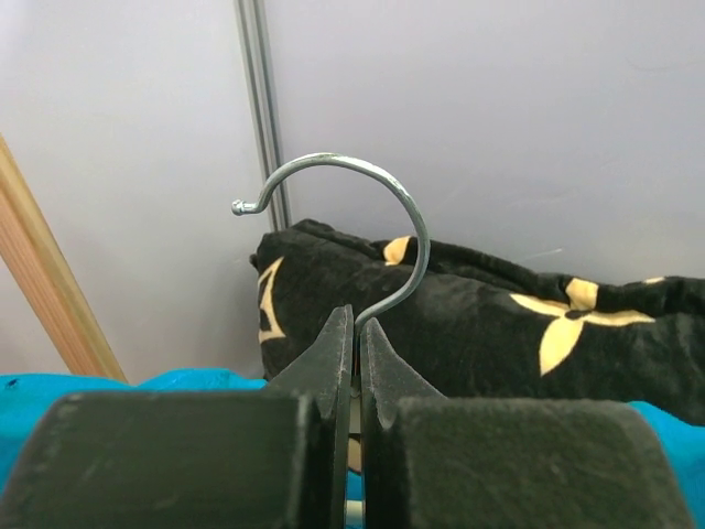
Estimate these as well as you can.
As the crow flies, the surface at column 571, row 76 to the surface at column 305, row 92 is 14.4 inches.
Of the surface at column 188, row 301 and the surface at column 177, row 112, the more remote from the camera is the surface at column 188, row 301.
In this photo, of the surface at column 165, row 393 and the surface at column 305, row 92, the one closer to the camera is the surface at column 165, row 393.
